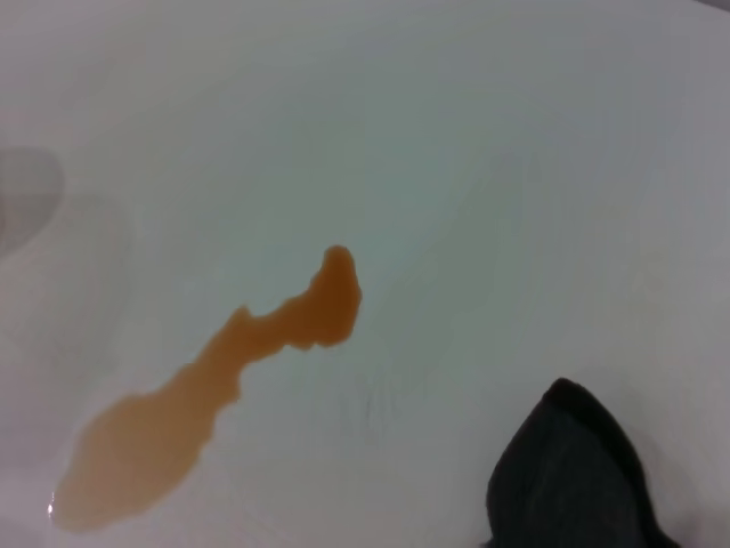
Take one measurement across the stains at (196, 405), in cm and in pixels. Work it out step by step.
Actual size ≈ 15.1 cm
Edges: (53, 516), (358, 282)
Size in pixels = √((358 − 53)² + (516 − 282)²) = 384 px
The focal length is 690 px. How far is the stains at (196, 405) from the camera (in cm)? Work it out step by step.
Distance from the camera = focal length × actual size ÷ size in pixels = 690 × 15.1 ÷ 384 = 27.1 cm
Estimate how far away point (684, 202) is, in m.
0.297
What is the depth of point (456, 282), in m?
0.295
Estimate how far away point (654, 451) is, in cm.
24.6
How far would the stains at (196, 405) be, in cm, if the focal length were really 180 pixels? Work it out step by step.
Distance from the camera = focal length × actual size ÷ size in pixels = 180 × 15.1 ÷ 384 = 7.1 cm
